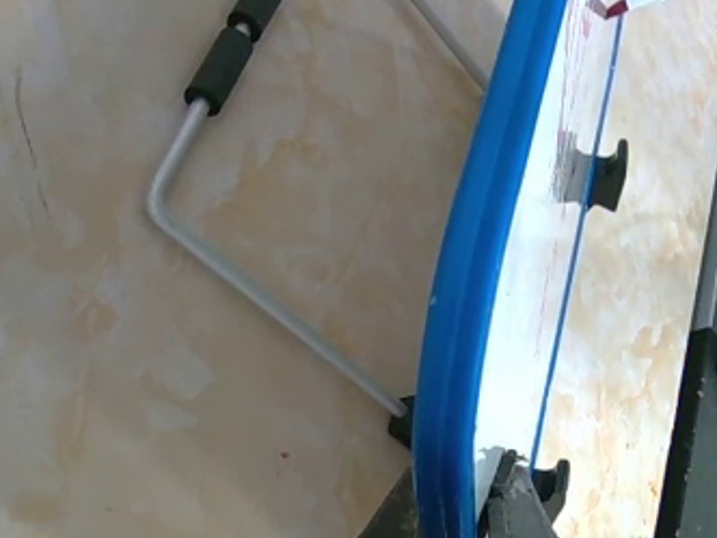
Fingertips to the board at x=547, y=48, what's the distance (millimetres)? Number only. 81
